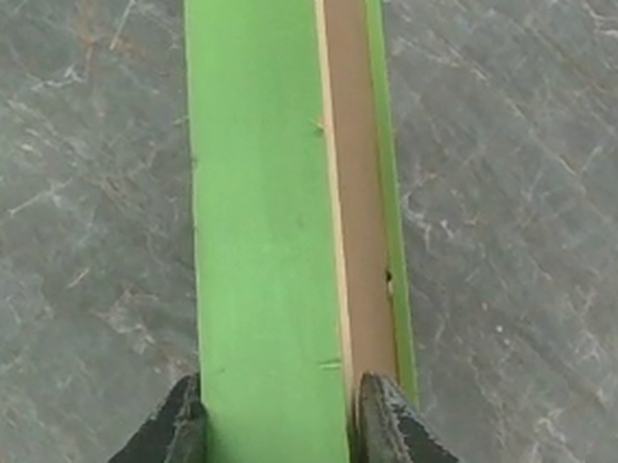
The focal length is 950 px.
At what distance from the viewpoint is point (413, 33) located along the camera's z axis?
0.518m

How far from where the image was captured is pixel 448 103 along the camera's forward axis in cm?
51.2

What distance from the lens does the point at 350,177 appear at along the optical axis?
151 millimetres

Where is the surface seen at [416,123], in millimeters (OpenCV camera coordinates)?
(56, -56, 502)

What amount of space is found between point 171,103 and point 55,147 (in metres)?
0.061

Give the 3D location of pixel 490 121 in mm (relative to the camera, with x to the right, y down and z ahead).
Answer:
(98, -59, 516)

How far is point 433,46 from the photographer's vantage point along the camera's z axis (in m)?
0.519

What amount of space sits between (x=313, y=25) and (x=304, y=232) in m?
0.033

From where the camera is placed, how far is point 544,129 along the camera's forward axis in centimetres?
52.4

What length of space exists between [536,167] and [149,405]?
0.244 meters

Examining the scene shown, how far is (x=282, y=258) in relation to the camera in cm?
13.6

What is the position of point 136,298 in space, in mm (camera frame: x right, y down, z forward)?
(-80, 31, 435)

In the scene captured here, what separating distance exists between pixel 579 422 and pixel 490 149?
0.495 feet

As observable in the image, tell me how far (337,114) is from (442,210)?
35.2 cm

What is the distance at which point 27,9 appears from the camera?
0.460 m

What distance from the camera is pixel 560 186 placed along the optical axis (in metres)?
0.517

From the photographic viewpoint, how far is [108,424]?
0.415 metres

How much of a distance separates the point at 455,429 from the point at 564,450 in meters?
0.061
